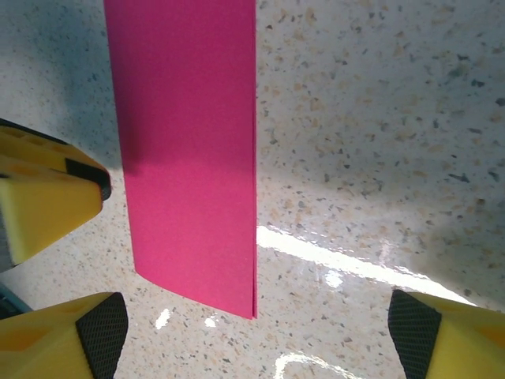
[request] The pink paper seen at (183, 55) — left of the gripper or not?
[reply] yes
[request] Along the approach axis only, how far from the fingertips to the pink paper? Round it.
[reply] around 3 inches
